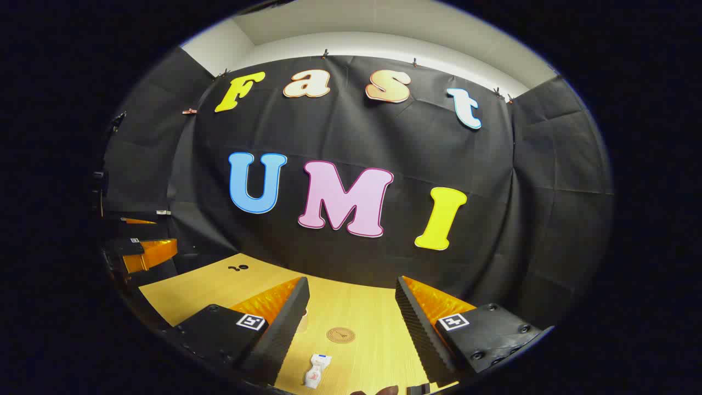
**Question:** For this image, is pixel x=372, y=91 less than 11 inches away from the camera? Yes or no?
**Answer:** no

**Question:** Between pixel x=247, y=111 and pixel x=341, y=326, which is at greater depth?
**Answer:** pixel x=247, y=111

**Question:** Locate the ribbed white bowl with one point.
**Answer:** not found

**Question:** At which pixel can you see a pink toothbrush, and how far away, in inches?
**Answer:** pink toothbrush not visible

